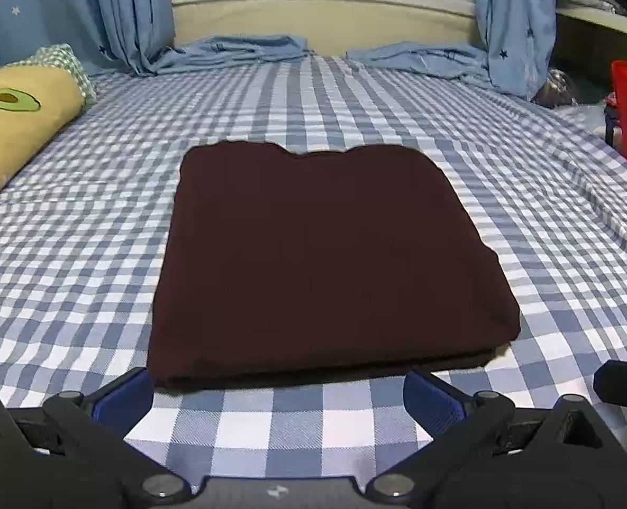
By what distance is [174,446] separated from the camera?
0.670ft

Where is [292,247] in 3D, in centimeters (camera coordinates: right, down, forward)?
(-1.6, -0.6, 30.7)

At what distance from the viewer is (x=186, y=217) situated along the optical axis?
340 millimetres

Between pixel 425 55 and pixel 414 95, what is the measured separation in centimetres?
43.7

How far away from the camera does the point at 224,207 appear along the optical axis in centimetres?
35.2

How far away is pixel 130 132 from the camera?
642 mm

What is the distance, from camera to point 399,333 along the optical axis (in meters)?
0.25

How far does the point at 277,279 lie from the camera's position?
0.28m

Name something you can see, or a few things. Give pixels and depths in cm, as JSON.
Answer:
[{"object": "blue-and-white checked bedsheet", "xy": [63, 249], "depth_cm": 36.1}, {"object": "dark maroon garment", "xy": [317, 259], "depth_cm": 29.6}]

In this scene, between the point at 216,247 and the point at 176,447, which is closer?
the point at 176,447

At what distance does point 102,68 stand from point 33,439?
1.46m

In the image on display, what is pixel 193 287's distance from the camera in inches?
10.62

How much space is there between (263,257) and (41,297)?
216mm

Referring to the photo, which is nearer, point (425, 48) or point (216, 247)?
point (216, 247)

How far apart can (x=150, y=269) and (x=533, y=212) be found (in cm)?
46.3

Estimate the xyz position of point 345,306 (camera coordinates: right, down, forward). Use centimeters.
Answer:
(2.1, 3.4, 26.0)

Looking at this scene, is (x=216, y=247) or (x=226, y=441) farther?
(x=216, y=247)

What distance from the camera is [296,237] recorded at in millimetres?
318
